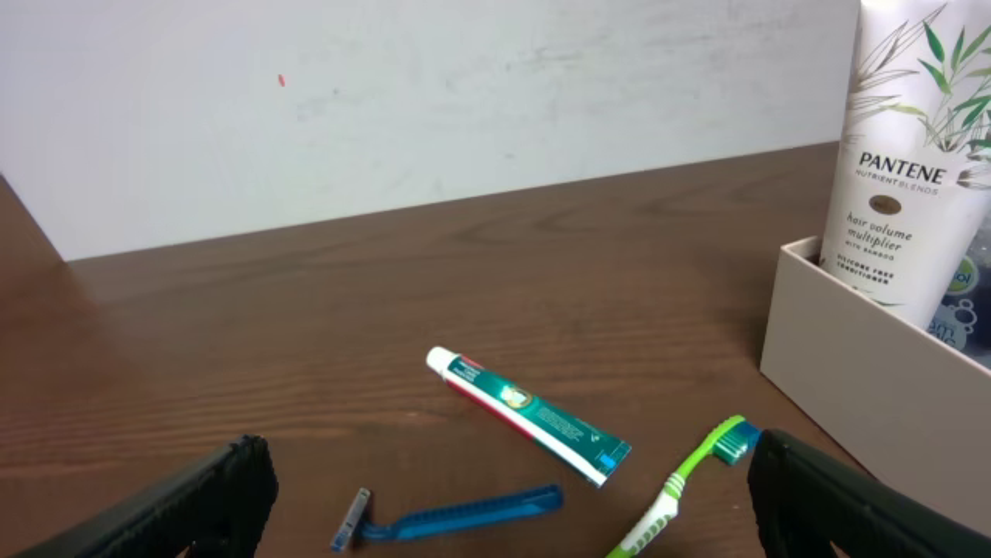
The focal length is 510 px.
[request] If the image were rotated by two quarter turns, would the white Pantene tube @ (909, 203) sit on the left or right?
[reply] left
[request] Once the picture is rotated 180 degrees, which would have the larger top-origin y pixel value, the toothpaste tube @ (593, 451) or the white Pantene tube @ (909, 203)?
[reply] the white Pantene tube
[request] Exchanging the toothpaste tube @ (593, 451) with the white Pantene tube @ (909, 203), does the white Pantene tube @ (909, 203) travel toward the image's right or left side?
[reply] left
